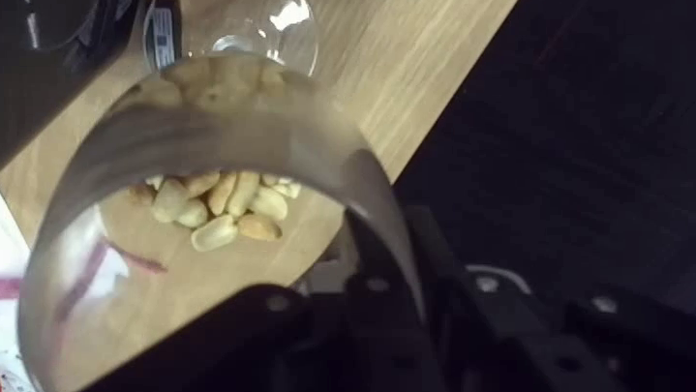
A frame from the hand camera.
- which nearer pixel (469,341) or pixel (691,15): pixel (469,341)
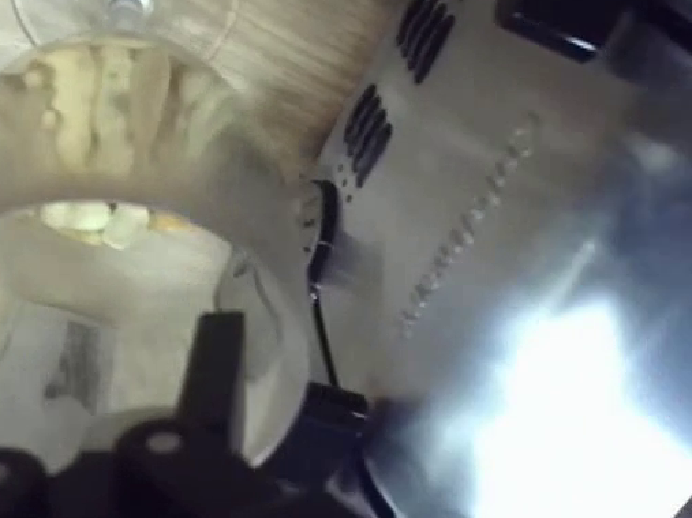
- which nearer pixel (232,41) or pixel (638,79): pixel (638,79)
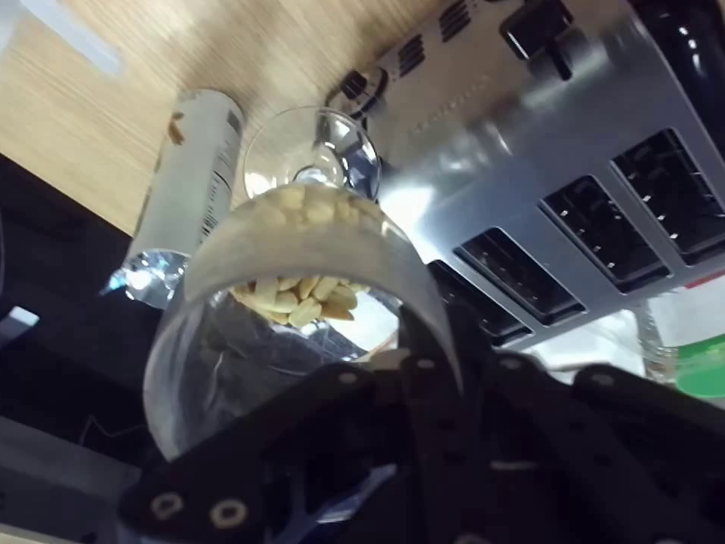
- which nearer pixel (579,354) or pixel (228,184): pixel (228,184)
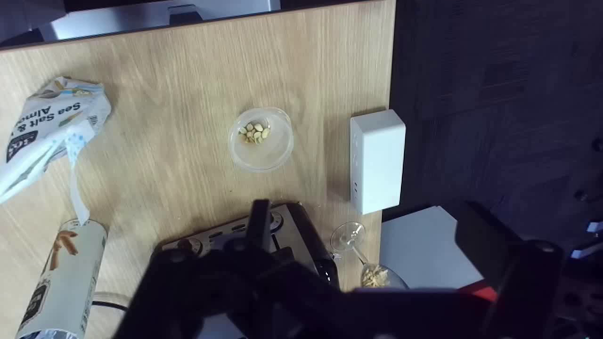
- which nearer pixel (460,140) or pixel (120,252): pixel (120,252)
